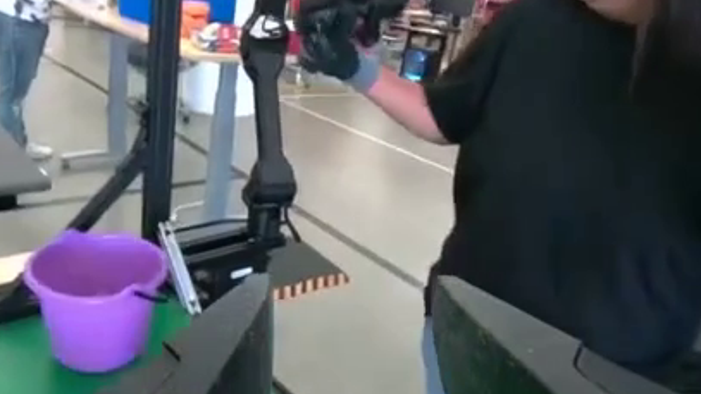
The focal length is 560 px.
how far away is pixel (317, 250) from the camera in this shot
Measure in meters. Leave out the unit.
2.869
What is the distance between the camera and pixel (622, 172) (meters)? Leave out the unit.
0.653
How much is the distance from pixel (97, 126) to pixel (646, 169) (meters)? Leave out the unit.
3.902
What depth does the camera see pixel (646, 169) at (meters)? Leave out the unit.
0.642
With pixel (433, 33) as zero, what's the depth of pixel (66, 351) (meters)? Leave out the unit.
-4.663
